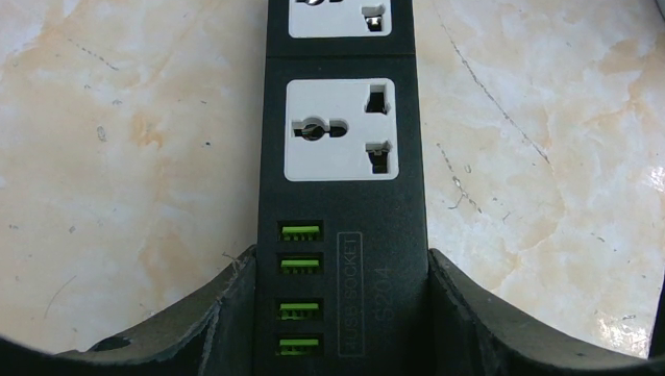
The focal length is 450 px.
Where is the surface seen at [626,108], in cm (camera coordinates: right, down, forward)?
(13.4, -3.6, 20.1)

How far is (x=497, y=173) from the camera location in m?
0.181

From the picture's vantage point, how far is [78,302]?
143 millimetres

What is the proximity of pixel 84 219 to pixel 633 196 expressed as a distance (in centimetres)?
21.4

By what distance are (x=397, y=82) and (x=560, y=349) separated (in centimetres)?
9.6

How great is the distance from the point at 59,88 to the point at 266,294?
0.110m

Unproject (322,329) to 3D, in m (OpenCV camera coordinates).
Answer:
(-0.003, 0.038, 0.119)

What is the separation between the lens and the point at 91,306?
5.64 inches

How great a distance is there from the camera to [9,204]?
14.9 centimetres

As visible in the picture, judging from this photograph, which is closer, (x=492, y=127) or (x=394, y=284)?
(x=394, y=284)

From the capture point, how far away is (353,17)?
0.151m

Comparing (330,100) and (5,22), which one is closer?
(330,100)

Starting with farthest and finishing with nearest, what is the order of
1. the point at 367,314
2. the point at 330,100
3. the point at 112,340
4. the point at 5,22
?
the point at 5,22 > the point at 330,100 > the point at 367,314 > the point at 112,340

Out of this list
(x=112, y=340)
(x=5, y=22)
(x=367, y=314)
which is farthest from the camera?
(x=5, y=22)

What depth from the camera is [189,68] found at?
174mm

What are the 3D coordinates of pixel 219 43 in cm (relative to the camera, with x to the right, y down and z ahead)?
(-4.4, -5.7, 17.9)

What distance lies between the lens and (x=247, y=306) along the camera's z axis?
0.376ft

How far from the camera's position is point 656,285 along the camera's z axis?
17.6 cm

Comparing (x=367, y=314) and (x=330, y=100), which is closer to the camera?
(x=367, y=314)

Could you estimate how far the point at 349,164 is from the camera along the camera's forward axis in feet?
0.439

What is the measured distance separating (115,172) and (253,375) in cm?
8.6

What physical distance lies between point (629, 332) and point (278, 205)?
145 millimetres

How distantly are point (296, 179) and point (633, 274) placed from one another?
0.473 ft
